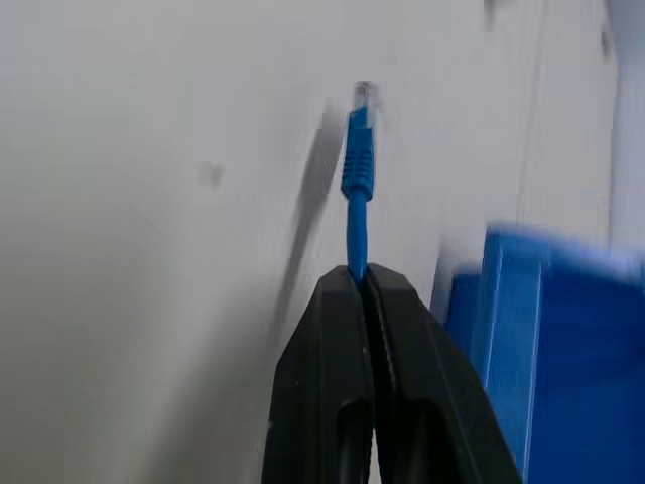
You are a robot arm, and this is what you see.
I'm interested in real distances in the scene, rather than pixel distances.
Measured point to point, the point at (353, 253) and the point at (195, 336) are 4.5 cm apart.
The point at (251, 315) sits 11.2 cm from the camera.
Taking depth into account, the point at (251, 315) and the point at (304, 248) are 2.9 cm apart.
